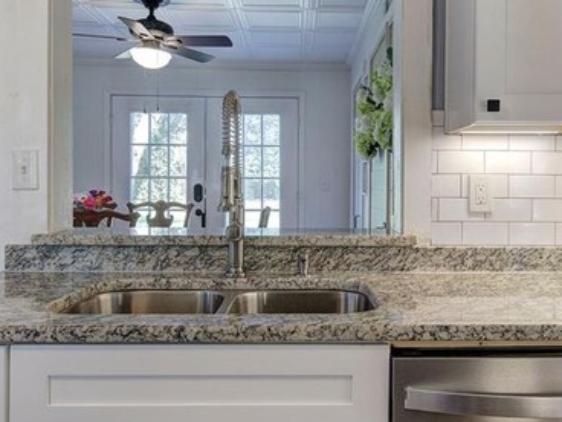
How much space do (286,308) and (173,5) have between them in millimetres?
2992

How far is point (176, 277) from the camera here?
5.26 feet

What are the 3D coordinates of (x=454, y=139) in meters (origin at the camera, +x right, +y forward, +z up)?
(0.52, 1.63, 0.21)

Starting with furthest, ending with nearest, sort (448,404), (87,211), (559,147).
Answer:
(87,211), (559,147), (448,404)

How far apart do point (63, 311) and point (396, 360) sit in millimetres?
781

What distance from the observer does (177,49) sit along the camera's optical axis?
3824mm

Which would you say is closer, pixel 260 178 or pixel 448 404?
pixel 448 404

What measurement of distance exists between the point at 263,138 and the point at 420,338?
4.79 metres

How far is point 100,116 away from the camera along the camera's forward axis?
18.8 ft

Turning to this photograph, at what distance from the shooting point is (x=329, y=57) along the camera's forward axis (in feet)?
17.5

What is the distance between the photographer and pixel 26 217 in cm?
170

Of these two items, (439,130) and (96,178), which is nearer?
(439,130)

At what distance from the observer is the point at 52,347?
3.58 ft

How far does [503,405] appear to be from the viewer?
3.37 feet

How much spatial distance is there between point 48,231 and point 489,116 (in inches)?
50.9

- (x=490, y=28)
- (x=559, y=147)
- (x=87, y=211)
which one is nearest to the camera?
(x=490, y=28)

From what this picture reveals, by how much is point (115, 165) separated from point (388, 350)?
16.7 feet

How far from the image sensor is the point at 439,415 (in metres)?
1.06

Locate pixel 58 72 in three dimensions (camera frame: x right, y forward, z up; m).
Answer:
(-0.67, 1.73, 0.42)

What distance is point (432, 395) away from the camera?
3.42 ft

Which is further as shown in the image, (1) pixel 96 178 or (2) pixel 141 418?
(1) pixel 96 178

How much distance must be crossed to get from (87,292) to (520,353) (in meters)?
1.04

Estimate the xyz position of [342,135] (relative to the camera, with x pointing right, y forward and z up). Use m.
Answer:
(0.64, 5.70, 0.78)
